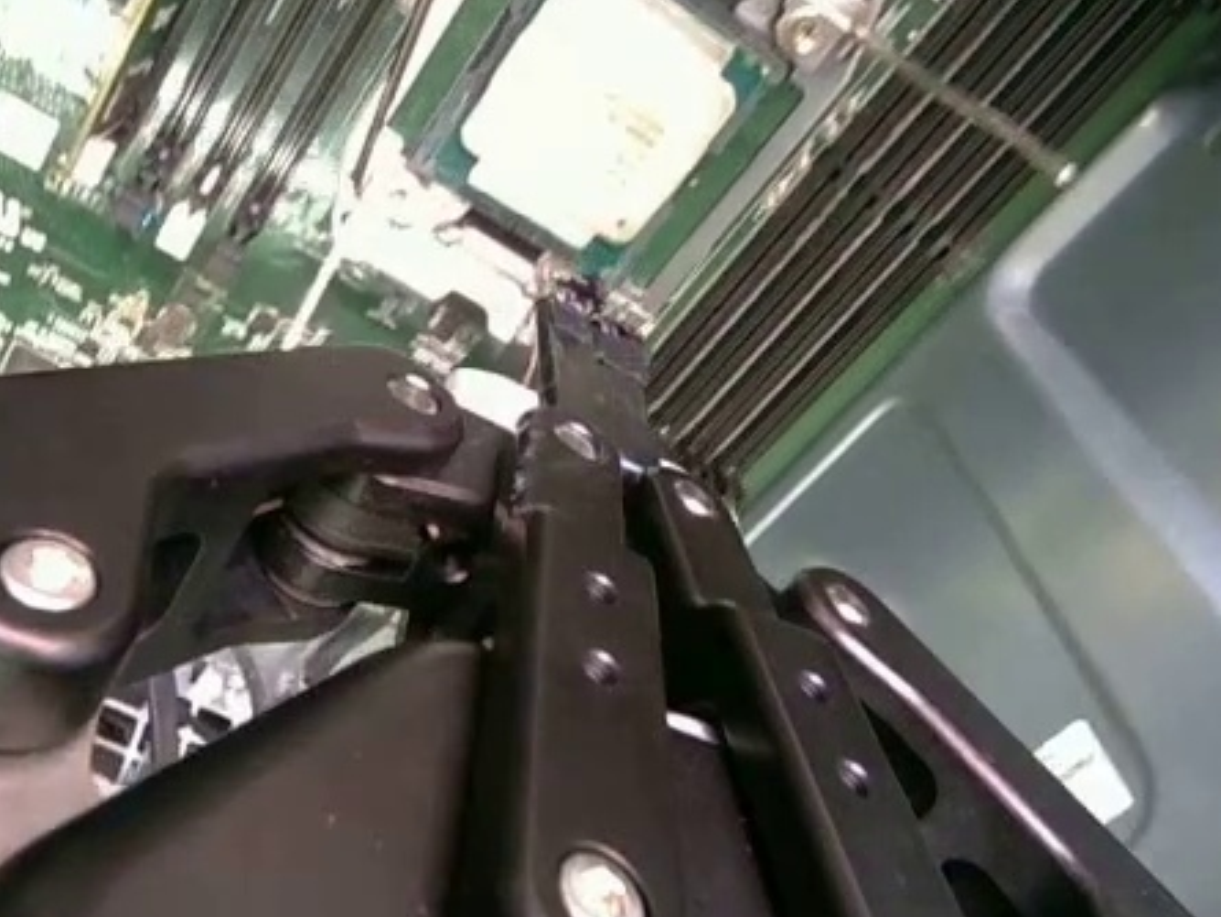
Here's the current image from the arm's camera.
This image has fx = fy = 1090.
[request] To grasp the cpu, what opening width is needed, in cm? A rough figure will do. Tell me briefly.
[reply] Just about 4 centimetres.
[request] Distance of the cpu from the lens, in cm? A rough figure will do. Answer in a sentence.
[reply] The cpu sits about 21 centimetres away.
